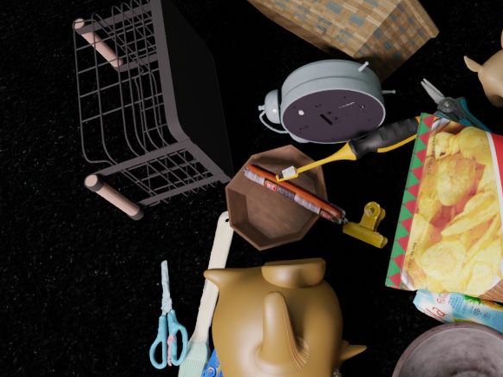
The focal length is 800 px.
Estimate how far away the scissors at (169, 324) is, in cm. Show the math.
Opposite edges: (167, 261), (152, 366)
Physical span across the line of sight ≈ 12.6 cm
Span in pixels = √((167 − 152)² + (366 − 261)²) = 106 px
Depth = focal length × physical span / span in pixels = 800 × 12.6 / 106 = 95.1 cm
